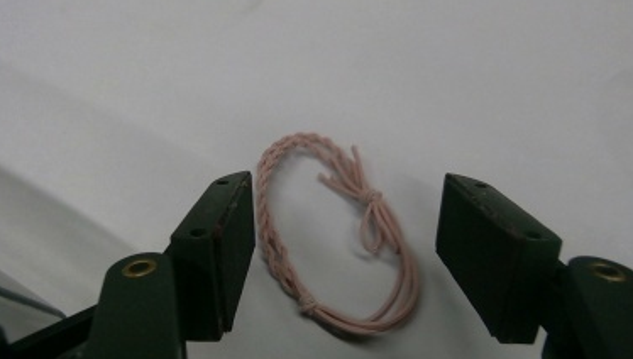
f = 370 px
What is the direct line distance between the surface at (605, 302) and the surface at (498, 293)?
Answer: ~0.7 in
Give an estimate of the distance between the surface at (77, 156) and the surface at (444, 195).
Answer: ~4.9 in
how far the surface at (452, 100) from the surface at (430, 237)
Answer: ~2.4 in
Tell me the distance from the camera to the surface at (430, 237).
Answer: ~4.6 in
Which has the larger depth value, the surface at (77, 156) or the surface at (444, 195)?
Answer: the surface at (77, 156)
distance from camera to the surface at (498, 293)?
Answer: ~2.8 in
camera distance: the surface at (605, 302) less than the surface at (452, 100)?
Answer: yep
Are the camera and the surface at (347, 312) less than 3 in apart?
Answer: nope
